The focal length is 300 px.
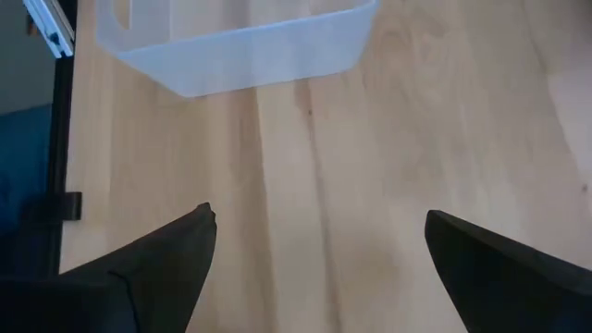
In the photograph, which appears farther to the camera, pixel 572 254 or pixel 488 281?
pixel 572 254

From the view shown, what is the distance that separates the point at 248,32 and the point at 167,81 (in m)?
0.087

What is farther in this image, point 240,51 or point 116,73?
point 116,73

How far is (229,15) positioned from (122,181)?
0.181 meters

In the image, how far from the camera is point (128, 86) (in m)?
0.280

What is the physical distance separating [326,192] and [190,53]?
141 mm

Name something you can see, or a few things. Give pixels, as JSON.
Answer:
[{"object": "clear basket", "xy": [250, 46]}]

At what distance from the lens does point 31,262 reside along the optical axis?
0.834ft

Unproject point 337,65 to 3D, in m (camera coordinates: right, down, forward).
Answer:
(0.033, -0.084, 0.244)

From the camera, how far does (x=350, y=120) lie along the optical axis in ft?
0.799

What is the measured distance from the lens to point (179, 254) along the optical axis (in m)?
0.077

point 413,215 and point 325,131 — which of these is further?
point 325,131

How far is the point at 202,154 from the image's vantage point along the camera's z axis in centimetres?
25.5

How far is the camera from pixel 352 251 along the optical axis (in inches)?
8.74

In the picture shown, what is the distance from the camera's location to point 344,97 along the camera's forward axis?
0.815 ft

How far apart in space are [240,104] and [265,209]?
0.307ft

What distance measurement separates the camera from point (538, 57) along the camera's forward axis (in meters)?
0.234

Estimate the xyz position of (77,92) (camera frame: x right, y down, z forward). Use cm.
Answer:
(-21.2, -7.4, 28.7)
